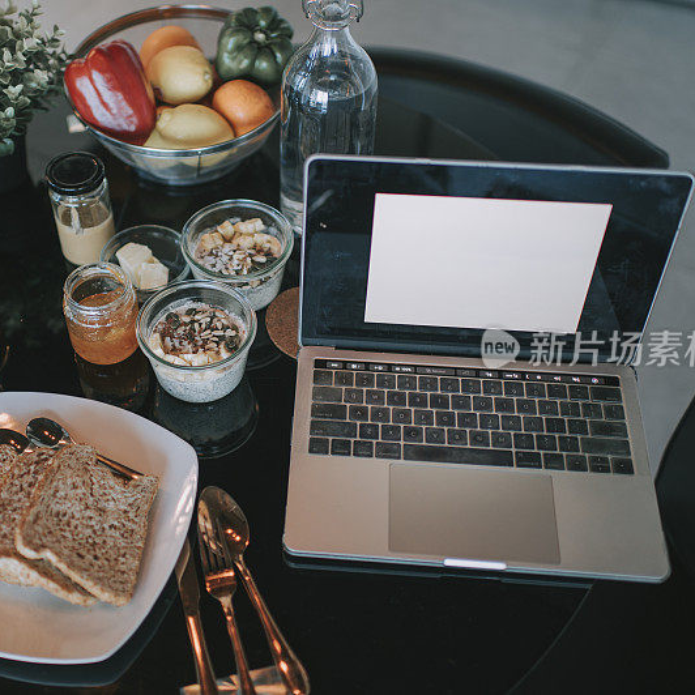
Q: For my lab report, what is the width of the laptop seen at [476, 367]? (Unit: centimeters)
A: approx. 32.5 centimeters
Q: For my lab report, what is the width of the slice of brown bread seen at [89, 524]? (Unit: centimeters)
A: approx. 11.1 centimeters
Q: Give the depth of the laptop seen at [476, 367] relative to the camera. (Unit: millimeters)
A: approx. 995 millimeters
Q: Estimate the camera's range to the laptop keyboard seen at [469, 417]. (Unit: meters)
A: approx. 0.970 meters
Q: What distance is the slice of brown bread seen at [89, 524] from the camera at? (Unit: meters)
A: approx. 0.879 meters
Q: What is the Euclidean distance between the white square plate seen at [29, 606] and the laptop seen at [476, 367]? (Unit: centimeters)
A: approx. 41.5 centimeters
